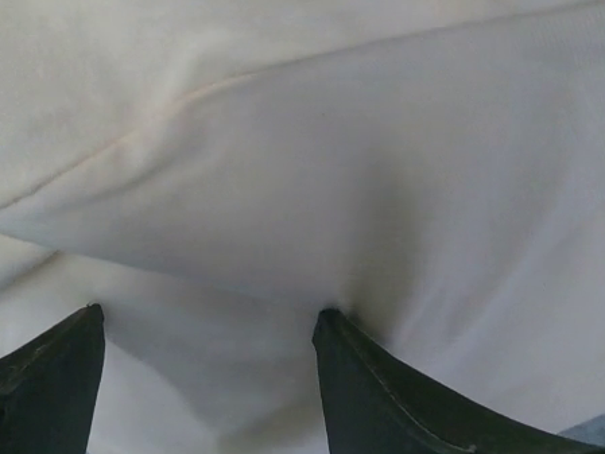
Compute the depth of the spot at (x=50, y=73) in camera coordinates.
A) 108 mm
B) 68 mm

A

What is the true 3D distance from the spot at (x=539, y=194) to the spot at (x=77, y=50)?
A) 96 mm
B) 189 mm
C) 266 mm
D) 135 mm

A

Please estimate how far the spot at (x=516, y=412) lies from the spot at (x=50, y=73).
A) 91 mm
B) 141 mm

B

